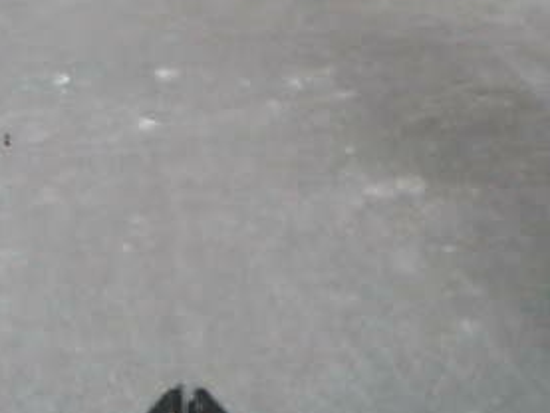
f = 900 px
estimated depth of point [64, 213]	0.42 meters
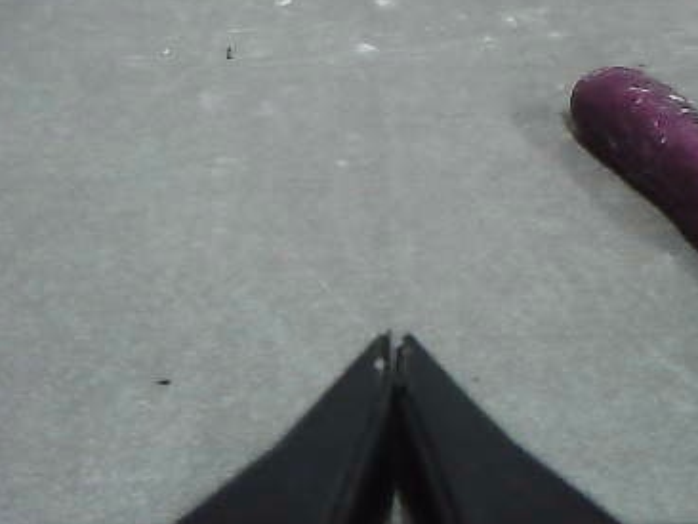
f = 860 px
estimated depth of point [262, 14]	0.53 meters
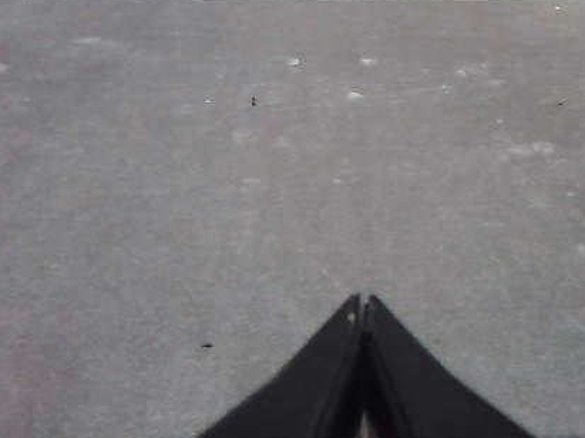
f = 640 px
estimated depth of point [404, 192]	0.38 meters
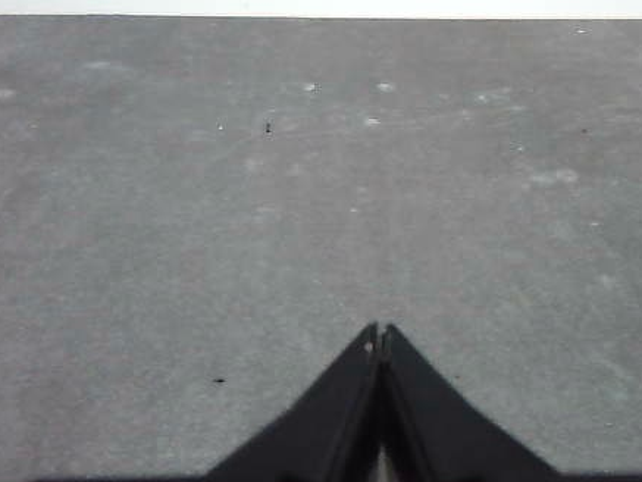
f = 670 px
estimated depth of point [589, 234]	0.37 meters
